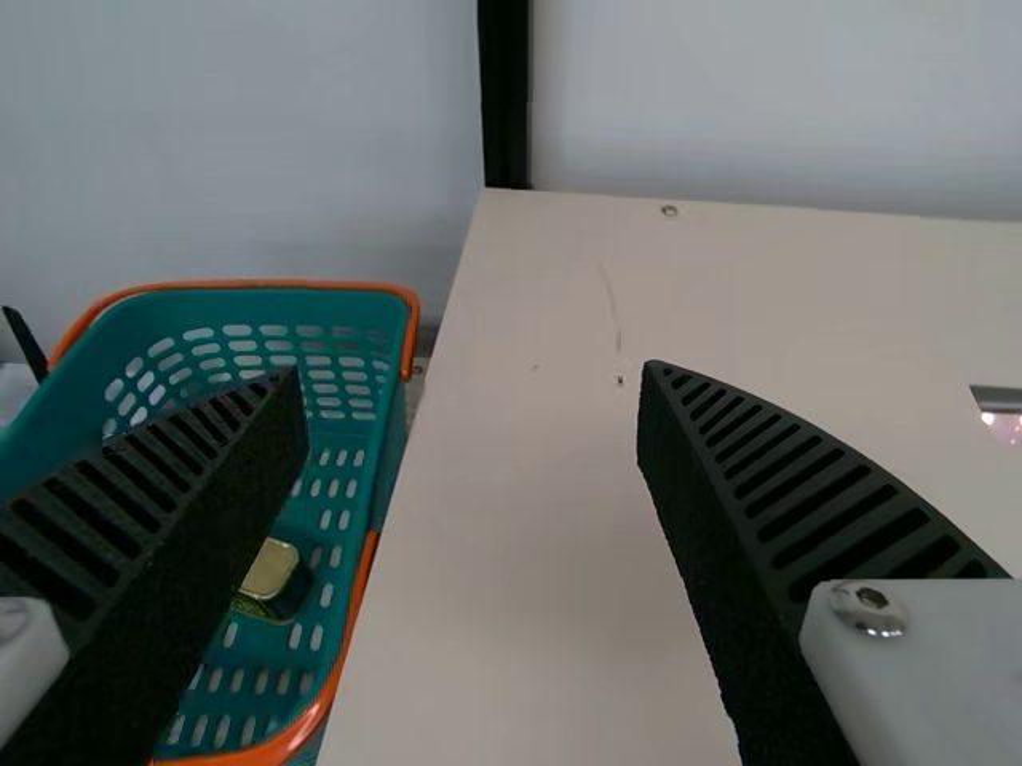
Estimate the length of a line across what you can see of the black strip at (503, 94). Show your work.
Actual size: about 3.9 cm
Edge pixels: (481, 94), (529, 94)
Size in pixels = 529 - 481 = 48 px
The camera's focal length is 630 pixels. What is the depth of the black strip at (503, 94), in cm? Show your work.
Distance from the camera = focal length * actual size / size in pixels = 630 * 3.9 / 48 = 51.2 cm
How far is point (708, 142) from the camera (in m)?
0.557
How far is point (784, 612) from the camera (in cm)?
7.4
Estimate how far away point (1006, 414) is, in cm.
39.4
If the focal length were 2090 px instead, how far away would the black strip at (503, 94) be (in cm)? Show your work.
Distance from the camera = focal length * actual size / size in pixels = 2090 * 3.9 / 48 = 169.8 cm
